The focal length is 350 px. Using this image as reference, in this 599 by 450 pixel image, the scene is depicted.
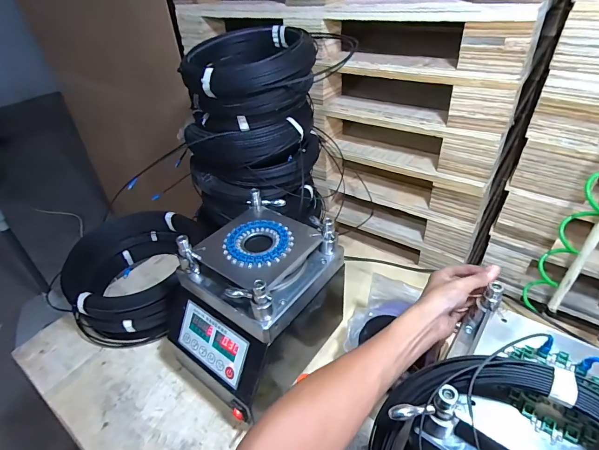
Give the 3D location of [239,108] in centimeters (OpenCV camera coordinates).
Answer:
(-13.3, -25.9, 77.6)

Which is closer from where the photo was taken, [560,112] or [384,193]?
[560,112]

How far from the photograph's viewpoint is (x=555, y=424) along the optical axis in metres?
0.344

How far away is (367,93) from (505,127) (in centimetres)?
43.4

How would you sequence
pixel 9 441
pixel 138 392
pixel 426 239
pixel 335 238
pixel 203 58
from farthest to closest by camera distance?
pixel 9 441
pixel 426 239
pixel 203 58
pixel 138 392
pixel 335 238

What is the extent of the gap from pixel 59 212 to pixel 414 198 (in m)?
2.479

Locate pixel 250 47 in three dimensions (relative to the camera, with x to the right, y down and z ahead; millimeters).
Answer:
(-129, -465, 914)

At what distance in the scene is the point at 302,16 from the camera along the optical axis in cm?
85.9

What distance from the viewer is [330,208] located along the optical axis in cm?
114.0

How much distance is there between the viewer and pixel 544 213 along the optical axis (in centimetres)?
74.6

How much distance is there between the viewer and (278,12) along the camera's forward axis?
0.901m

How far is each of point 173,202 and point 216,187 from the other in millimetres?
578

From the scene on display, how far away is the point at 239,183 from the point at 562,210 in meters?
0.710

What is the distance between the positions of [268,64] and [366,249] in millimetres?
546

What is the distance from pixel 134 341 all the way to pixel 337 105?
788mm

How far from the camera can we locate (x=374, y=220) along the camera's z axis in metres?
1.108

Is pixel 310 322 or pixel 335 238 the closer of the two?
pixel 335 238

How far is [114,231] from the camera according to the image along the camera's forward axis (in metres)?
0.850

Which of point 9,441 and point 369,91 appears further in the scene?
point 9,441

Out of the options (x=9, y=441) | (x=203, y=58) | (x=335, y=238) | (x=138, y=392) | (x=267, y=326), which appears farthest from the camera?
(x=9, y=441)

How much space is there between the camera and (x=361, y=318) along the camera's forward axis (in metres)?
0.681

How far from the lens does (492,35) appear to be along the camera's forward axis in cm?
66.8

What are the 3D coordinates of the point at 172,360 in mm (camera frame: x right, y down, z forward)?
(-266, 283, 729)
